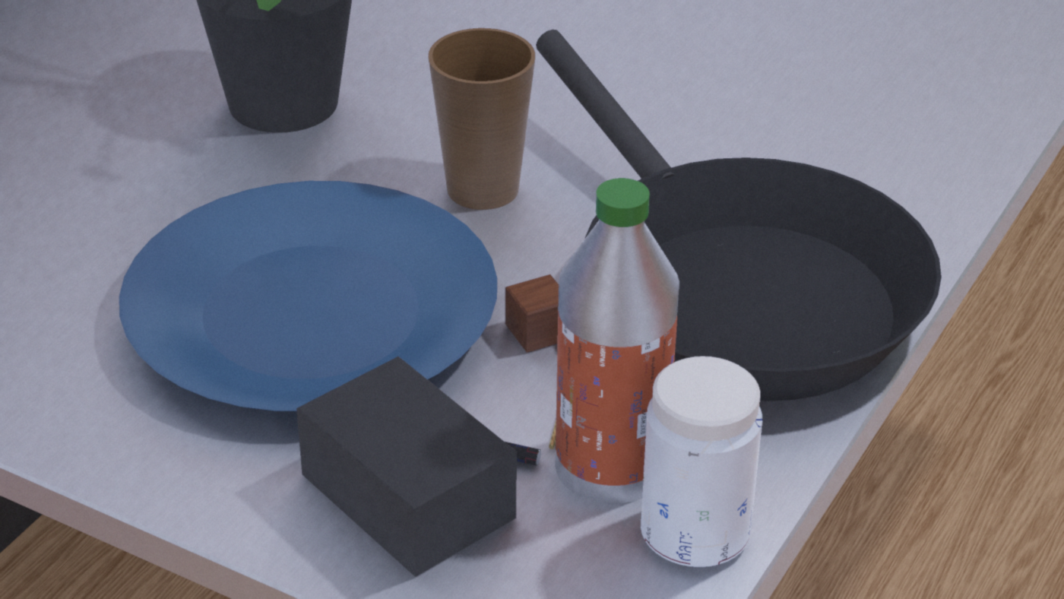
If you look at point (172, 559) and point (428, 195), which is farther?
point (428, 195)

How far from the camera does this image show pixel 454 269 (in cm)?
140.8

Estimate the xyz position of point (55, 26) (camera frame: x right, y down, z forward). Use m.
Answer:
(-0.396, -0.226, 1.690)

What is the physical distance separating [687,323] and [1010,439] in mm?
1006

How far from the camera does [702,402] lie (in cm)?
114.4

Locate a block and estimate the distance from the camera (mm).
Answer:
[533, 312], 1339 mm

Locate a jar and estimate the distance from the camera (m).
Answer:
[701, 461], 1.144 m

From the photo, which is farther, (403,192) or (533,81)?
(533,81)

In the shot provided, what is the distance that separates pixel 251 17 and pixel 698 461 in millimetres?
544

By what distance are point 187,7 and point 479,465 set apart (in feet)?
2.24

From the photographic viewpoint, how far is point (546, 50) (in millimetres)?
1537

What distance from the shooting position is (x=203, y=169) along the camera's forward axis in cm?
152.7

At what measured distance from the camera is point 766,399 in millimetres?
1319

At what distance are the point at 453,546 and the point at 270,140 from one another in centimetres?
47.0

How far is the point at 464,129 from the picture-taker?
1.44 m

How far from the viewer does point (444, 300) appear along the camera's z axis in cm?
138.7

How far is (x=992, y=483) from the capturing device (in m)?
2.22

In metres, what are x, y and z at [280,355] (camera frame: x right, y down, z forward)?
(-0.167, 0.037, 1.348)
